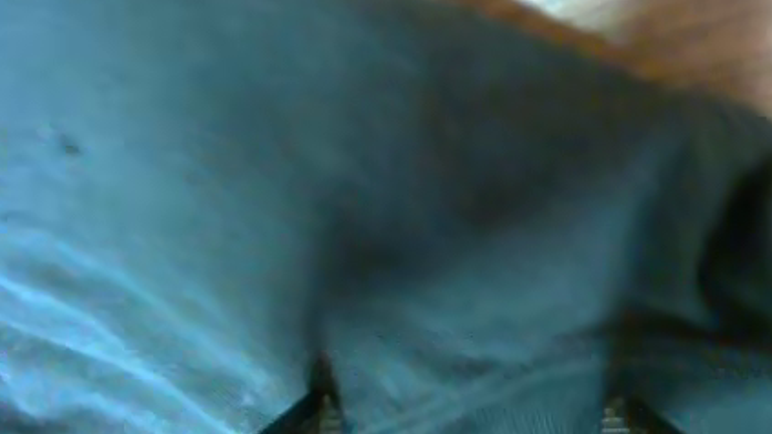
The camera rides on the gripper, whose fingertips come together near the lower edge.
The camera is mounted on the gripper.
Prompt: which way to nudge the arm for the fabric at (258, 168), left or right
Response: Left, that's it.

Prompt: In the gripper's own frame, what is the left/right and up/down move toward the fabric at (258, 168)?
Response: Move 0.041 m to the left and 0.030 m up.

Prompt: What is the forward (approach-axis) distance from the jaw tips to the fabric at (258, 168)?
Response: 0.036 m more.

